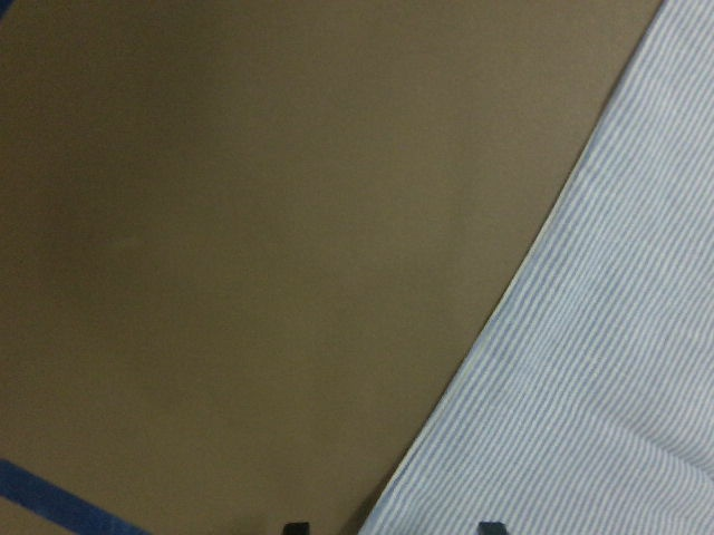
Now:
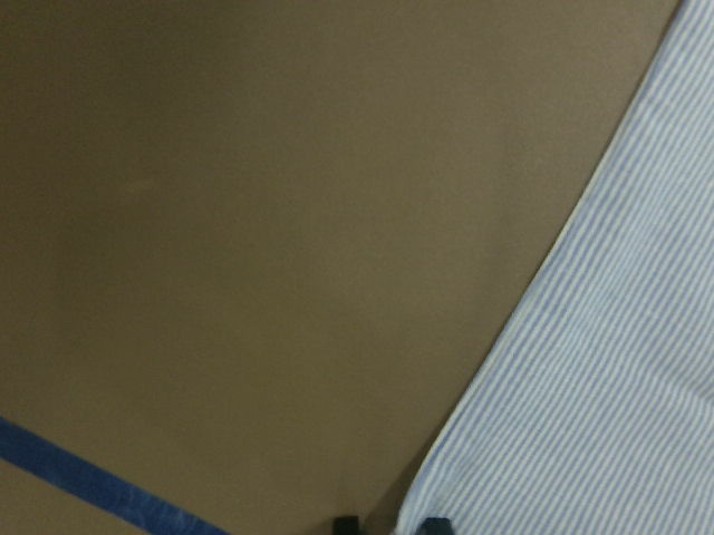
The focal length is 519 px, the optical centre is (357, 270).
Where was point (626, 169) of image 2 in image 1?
[567, 230]
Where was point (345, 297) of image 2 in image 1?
[312, 343]
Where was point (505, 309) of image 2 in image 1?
[458, 355]
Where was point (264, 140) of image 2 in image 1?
[241, 203]
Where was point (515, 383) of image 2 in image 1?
[467, 423]
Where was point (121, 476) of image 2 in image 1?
[103, 508]
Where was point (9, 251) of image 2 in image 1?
[5, 301]
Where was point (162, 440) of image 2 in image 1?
[142, 475]
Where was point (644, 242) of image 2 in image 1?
[583, 295]
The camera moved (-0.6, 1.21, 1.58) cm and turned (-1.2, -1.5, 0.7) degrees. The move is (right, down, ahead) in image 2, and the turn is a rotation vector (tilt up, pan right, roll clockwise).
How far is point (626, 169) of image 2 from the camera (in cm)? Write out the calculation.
In image 1: (567, 230)
Lens distortion: small
Corrected for the turn = (567, 230) rotated by (1.2, 1.5, -0.7) degrees = (583, 216)
Parallax in y = 216 − 169 = 47 px
Pixels from centre = 216 − 270 = -54 px
Depth = (focal length × move down − pixels from centre × move ahead) / parallax = (519 × 1.21 − (-54) × 1.58) / 47 = (627.99 − (-85.32)) / 47 = 713.31 / 47 = 15.2 cm
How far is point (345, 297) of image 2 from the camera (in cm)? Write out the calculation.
In image 1: (312, 343)
Lens distortion: small
Corrected for the turn = (312, 343) rotated by (1.2, 1.5, -0.7) degrees = (327, 332)
Parallax in y = 332 − 297 = 35 px
Pixels from centre = 332 − 270 = 62 px
Depth = (focal length × move down − pixels from centre × move ahead) / parallax = (519 × 1.21 − 62 × 1.58) / 35 = (627.99 − 97.96) / 35 = 530.03 / 35 = 15.1 cm
